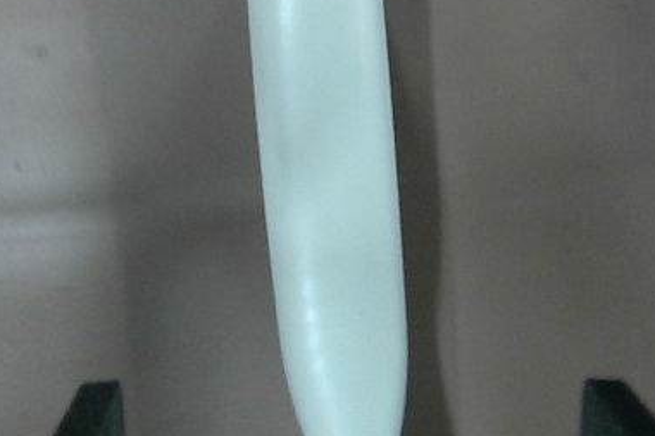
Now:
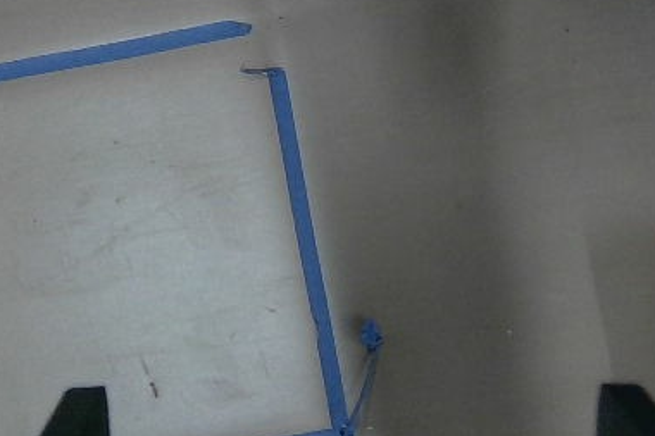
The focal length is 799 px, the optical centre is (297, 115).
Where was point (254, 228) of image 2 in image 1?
out of view
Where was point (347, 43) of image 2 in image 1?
out of view
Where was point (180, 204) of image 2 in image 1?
out of view
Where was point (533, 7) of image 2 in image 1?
out of view
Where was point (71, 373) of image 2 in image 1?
out of view
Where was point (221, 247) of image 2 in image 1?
out of view
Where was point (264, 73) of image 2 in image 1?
out of view
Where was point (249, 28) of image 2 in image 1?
out of view
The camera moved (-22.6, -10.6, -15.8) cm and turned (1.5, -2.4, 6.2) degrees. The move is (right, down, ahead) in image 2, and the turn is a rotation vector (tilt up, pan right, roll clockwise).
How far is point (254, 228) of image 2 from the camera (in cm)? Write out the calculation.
Same point in image 1: out of view, so can't triangulate
Depth ≈ 44.9 cm
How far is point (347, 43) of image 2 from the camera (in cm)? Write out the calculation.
Same point in image 1: out of view, so can't triangulate
Depth ≈ 44.2 cm
